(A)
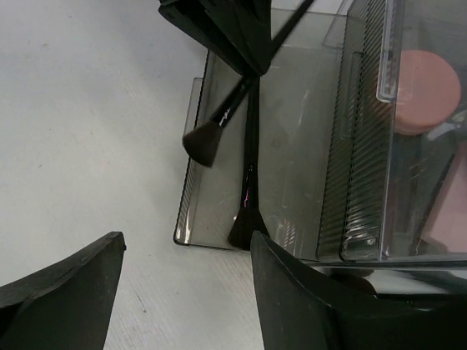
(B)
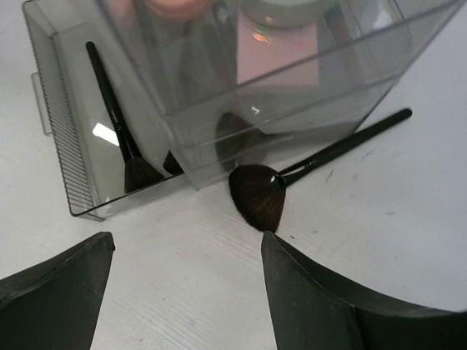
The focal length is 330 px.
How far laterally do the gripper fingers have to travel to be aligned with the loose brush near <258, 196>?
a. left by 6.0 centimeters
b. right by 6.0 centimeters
b

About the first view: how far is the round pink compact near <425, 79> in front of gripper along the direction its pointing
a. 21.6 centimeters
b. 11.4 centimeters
b

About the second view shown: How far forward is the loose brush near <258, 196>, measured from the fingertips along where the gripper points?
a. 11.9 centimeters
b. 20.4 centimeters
a

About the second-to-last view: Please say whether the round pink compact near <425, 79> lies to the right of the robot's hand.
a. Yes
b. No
a

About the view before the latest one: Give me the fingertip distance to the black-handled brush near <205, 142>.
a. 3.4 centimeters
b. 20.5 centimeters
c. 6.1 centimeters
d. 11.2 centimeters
d

